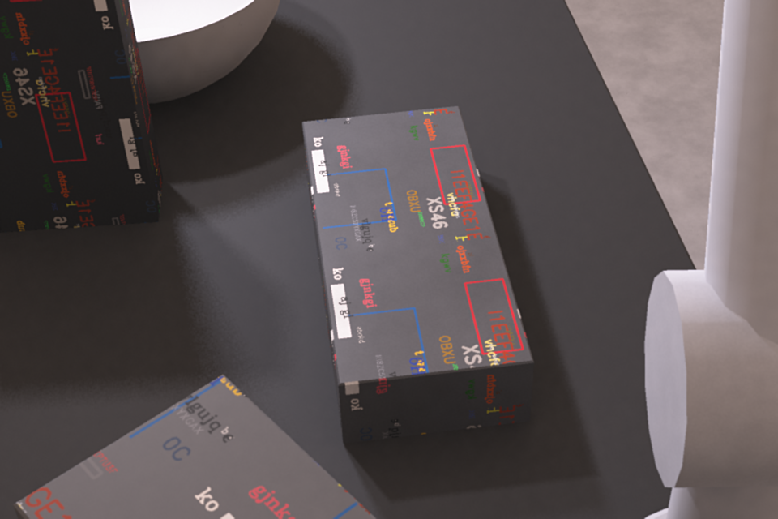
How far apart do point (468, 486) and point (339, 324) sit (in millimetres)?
91

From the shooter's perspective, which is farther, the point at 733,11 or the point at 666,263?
the point at 666,263

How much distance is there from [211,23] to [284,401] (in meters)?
0.224

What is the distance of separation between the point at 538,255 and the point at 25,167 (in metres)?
0.268

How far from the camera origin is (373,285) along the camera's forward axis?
592 millimetres

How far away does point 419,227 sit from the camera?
0.620 meters

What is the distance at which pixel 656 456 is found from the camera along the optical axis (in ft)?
1.340

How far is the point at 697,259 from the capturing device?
1.908 metres

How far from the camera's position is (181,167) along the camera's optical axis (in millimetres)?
725

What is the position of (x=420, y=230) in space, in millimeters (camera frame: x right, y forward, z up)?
(15, 618, 14)

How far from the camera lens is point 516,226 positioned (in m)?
0.680

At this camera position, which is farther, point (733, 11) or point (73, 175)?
point (73, 175)

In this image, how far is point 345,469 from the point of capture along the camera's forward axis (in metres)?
0.565

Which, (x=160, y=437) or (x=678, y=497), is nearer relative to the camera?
(x=160, y=437)

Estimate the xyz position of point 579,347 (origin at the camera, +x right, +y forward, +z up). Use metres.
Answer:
(0.091, 0.615, -0.042)

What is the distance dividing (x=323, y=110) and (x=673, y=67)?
1626 millimetres

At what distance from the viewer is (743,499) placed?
39.8 cm
